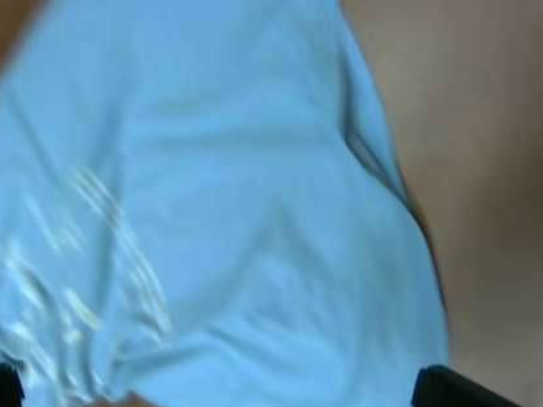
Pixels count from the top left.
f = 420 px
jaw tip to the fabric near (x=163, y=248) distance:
283 millimetres
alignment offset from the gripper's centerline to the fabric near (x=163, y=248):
left: 48 millimetres, down: 97 millimetres
